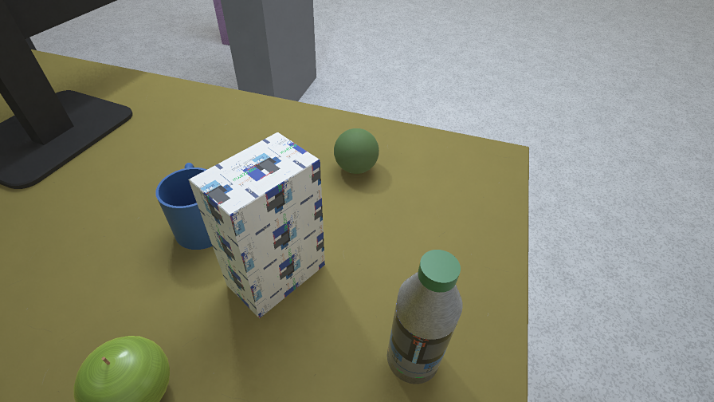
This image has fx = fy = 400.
Measured from the camera, the point at 33,298 is 44.9 cm away.
Measured from the camera, the ball at 356,151 is 56.3 cm away.
Measured from the camera, the bottle at 425,317 is 31.4 cm away.
